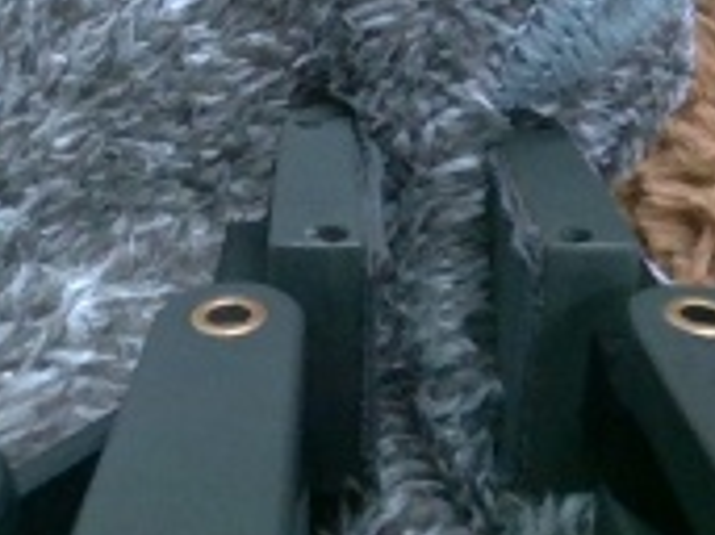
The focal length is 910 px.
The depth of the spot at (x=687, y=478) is 2.6 inches.
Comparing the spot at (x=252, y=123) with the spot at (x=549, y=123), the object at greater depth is the spot at (x=252, y=123).
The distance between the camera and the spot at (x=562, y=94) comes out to 4.2 inches.
